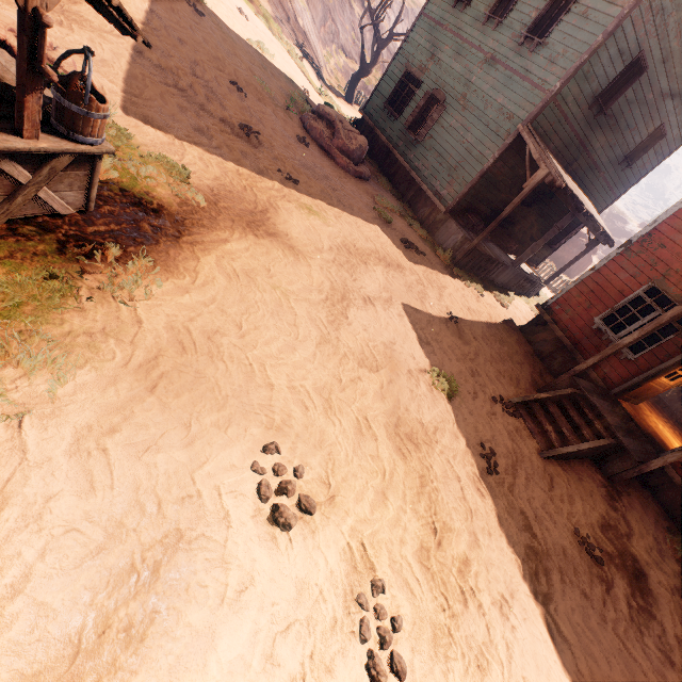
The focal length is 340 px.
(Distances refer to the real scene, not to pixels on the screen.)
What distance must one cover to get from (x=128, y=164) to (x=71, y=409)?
12.7 ft

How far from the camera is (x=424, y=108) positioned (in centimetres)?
1317

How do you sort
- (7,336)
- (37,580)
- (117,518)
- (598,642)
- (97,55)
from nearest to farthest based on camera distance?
(37,580), (117,518), (7,336), (598,642), (97,55)

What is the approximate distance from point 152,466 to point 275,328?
2152 mm

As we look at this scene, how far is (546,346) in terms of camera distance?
10.4 metres

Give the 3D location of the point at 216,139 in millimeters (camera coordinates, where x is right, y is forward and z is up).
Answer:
(-2625, 7211, 4270)

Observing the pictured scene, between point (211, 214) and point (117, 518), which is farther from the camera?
point (211, 214)

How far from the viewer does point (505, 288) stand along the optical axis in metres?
13.8

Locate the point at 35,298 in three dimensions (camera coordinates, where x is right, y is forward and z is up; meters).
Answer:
(-2.58, 2.88, 0.36)

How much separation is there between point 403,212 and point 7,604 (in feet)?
42.8

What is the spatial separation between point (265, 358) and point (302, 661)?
8.51 ft

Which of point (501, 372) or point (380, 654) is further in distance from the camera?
point (501, 372)

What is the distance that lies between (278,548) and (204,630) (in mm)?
688

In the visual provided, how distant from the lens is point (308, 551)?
2.80 meters

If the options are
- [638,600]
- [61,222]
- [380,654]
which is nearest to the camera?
[380,654]

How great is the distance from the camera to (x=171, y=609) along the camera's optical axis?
211 cm

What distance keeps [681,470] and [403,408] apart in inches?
285

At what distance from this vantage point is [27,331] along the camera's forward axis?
265cm

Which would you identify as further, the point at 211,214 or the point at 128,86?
the point at 128,86

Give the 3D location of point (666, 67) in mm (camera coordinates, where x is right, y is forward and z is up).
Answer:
(9786, 10250, 8216)

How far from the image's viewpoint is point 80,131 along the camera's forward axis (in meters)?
3.15

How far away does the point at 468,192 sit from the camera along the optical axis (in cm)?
1148

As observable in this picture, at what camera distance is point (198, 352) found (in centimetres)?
339
